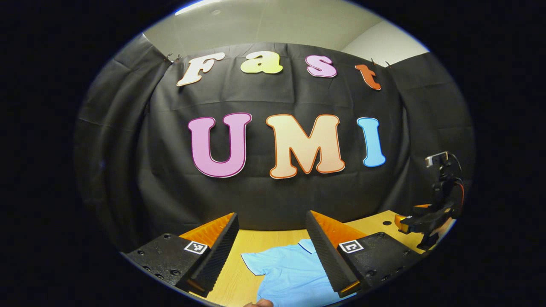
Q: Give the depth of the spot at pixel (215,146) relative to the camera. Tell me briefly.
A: The spot at pixel (215,146) sits about 0.556 m away.
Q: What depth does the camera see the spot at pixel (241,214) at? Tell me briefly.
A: Depth: 0.556 m.
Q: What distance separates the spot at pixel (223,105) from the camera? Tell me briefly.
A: That's 0.574 m.
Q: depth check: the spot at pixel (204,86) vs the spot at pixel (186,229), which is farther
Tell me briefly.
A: It would be the spot at pixel (204,86).
